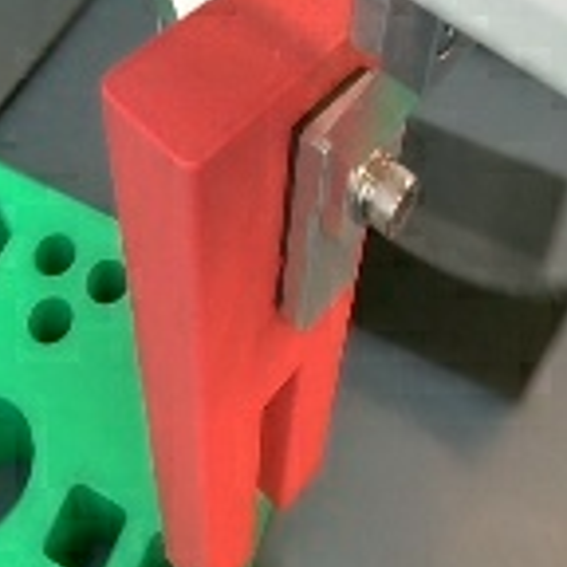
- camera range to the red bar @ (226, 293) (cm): 12.7
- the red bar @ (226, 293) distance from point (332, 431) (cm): 21.5
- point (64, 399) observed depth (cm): 27.1
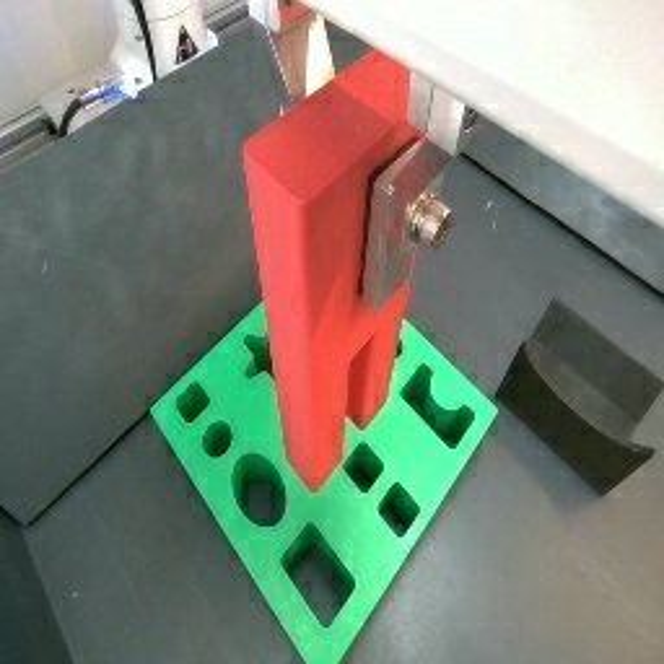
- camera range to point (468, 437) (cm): 36.3
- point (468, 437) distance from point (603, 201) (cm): 34.0
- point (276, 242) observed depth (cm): 12.4
